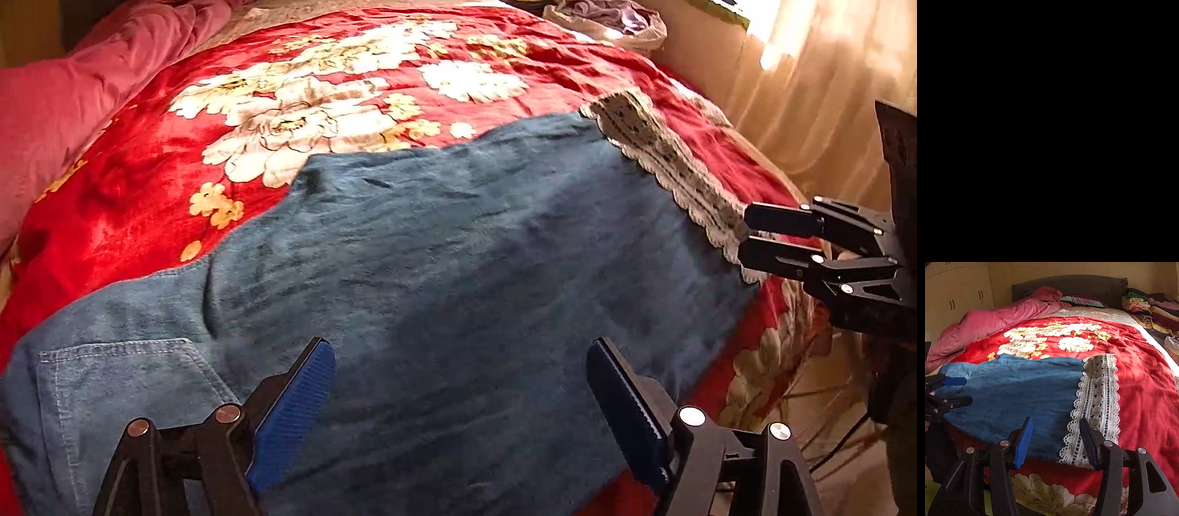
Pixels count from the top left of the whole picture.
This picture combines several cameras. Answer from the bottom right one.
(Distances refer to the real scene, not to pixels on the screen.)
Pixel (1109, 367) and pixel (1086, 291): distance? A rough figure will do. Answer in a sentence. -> Pixel (1109, 367) and pixel (1086, 291) sit about 197 centimetres from each other.
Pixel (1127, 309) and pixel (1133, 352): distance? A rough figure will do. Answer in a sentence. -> Pixel (1127, 309) and pixel (1133, 352) sit about 158 centimetres from each other.
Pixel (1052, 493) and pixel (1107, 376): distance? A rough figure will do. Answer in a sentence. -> Pixel (1052, 493) and pixel (1107, 376) sit about 20 centimetres from each other.
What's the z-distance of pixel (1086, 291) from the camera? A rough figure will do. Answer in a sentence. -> By my estimate, pixel (1086, 291) is 137 centimetres from the camera.
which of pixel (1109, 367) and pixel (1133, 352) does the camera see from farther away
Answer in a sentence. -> In terms of distance to the camera, between pixel (1109, 367) and pixel (1133, 352) the larger belongs to pixel (1133, 352).
